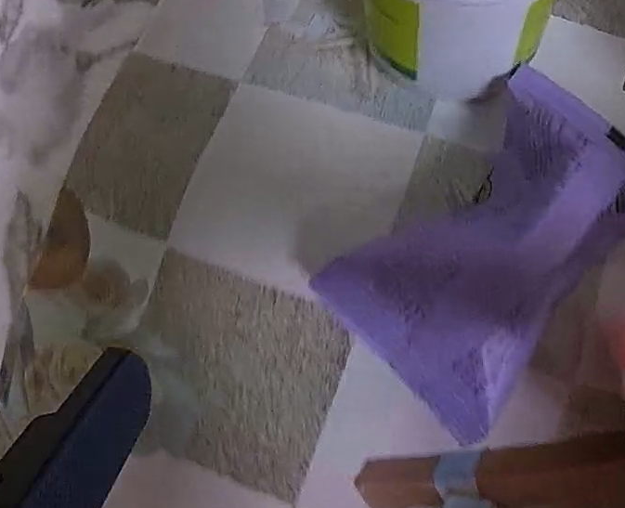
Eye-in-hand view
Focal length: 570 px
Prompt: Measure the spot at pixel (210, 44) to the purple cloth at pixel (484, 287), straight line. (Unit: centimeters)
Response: approx. 13.4 cm

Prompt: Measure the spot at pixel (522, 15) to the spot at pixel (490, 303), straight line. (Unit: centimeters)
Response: approx. 7.3 cm

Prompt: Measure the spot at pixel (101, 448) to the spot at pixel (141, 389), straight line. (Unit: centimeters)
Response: approx. 1.9 cm

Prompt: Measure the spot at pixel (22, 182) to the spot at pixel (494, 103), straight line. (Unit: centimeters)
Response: approx. 17.7 cm

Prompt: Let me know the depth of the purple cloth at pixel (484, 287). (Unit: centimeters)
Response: approx. 13.4 cm

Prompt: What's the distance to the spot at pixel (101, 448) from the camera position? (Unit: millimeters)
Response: approx. 93 mm

